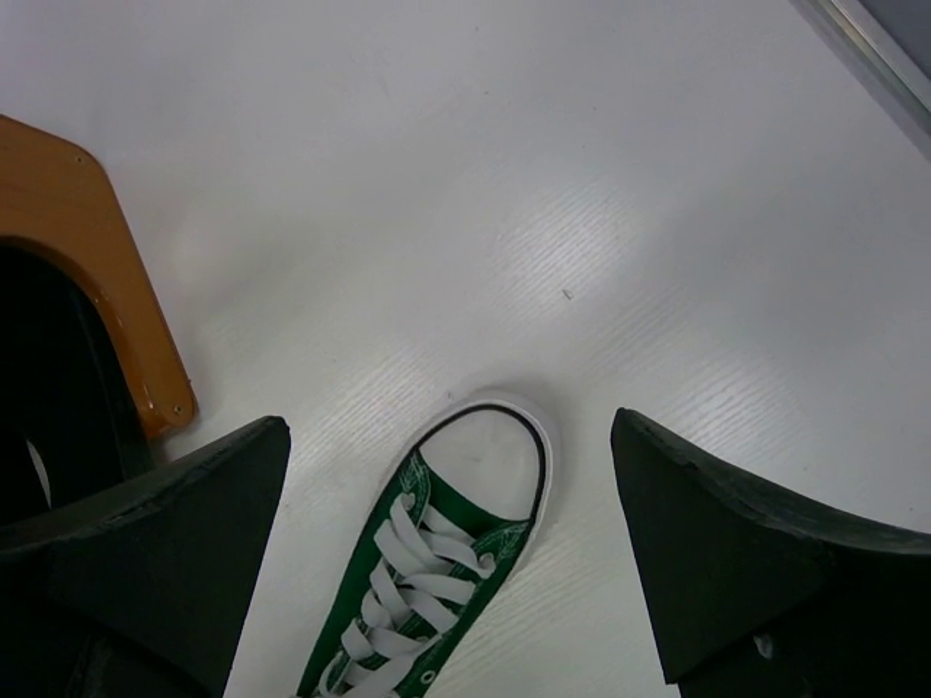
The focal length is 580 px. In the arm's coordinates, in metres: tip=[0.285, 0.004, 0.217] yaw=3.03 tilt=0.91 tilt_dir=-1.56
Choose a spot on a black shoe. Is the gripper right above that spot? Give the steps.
Black shoe: at (37, 364)
Where the gripper would land: (513, 394)
Offset right in the picture ≈ -0.246 m
Offset up in the picture ≈ 0.020 m
Picture right, in the arm's axes = (cos(yaw), sin(yaw)) = (cos(3.03), sin(3.03)) = (-0.994, 0.111)
Picture up, in the arm's axes = (-sin(yaw), cos(yaw)) = (-0.111, -0.994)
Move = offset right × picture right + offset up × picture up = -0.246 × (-0.994, 0.111) + 0.020 × (-0.111, -0.994) = (0.242, -0.047) m
Target = tip + move = (0.285, 0.004) + (0.242, -0.047) = (0.527, -0.043) m
Distance to move = √(0.242² + (-0.047)²) = 0.247 m
Lined up (within 0.02 m)? 0.247 ≥ 0.02, so no
